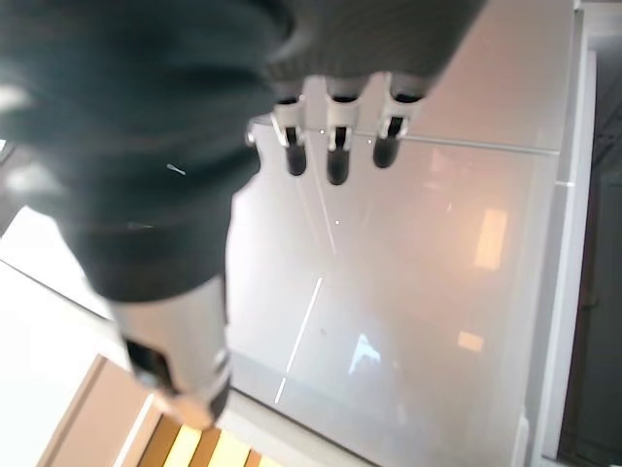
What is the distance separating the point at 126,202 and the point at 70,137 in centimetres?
1.2

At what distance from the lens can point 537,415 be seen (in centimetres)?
28.6

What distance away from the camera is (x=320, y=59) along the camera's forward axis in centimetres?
6.5

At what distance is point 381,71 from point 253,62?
3.8cm

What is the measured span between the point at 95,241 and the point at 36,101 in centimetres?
2.3

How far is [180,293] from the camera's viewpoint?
64 mm

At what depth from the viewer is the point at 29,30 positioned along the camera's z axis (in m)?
0.04

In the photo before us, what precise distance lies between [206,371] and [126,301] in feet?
0.10

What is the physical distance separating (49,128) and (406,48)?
70 millimetres

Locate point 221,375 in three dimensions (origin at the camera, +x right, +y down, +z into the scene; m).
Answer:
(-0.021, 0.036, 0.087)

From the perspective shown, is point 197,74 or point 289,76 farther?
point 289,76

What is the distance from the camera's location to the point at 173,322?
0.07 metres

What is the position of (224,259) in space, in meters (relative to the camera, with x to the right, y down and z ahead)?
(-0.016, 0.002, 0.069)

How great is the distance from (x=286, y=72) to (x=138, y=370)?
0.260 feet

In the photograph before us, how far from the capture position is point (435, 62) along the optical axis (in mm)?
72

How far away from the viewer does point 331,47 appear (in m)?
0.06

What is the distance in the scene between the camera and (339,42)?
0.06m

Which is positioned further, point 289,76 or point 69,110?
point 289,76

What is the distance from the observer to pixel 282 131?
0.15 m

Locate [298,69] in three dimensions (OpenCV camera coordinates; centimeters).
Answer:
(0.1, -4.0, 6.7)

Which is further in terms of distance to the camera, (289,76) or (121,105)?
(289,76)
